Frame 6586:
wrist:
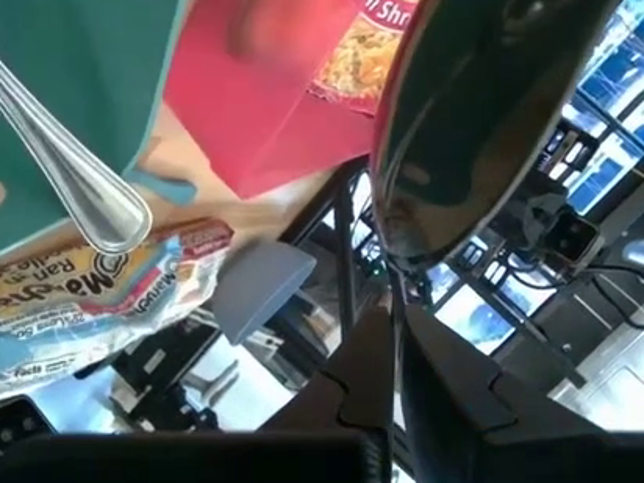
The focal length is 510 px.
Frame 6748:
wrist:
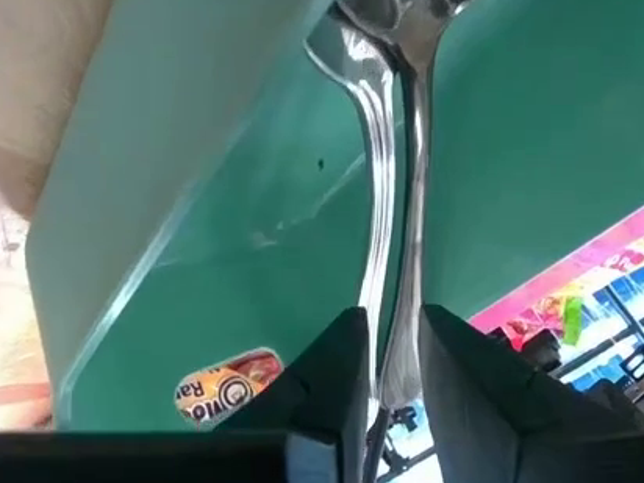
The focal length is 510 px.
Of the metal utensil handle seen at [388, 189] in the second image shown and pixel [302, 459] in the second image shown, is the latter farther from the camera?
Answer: No
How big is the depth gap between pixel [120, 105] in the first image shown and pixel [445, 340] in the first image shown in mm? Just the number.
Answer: 70
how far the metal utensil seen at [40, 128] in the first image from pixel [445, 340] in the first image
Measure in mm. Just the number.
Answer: 118
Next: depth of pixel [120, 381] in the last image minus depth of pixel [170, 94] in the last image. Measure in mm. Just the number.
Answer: 56
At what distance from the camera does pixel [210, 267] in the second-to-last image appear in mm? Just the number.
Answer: 409
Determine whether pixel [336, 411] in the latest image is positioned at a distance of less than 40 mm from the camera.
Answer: No
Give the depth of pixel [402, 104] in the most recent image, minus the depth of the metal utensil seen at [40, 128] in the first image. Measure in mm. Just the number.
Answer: -52
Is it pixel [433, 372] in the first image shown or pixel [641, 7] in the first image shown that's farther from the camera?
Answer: pixel [641, 7] in the first image shown
